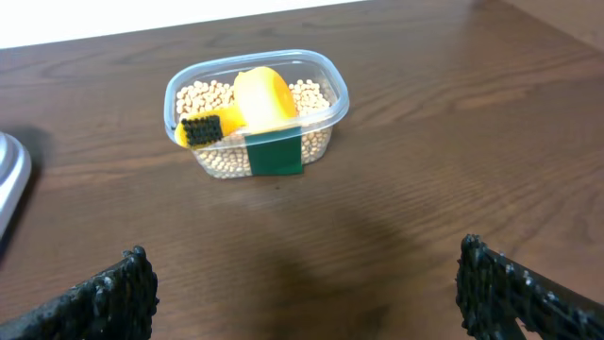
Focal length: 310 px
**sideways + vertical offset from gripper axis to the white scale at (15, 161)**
left by 27.2 cm and down by 4.3 cm

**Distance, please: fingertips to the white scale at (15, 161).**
33.5 cm

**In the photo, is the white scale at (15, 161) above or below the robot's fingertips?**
above

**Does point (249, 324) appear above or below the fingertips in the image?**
below

